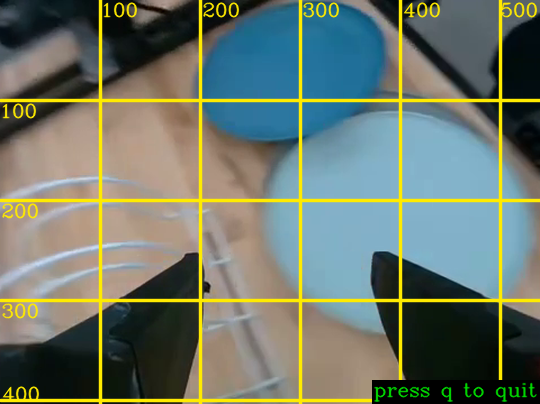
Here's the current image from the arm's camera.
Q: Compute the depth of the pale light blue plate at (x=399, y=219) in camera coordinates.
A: 42.0 cm
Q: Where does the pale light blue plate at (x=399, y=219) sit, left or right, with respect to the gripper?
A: right
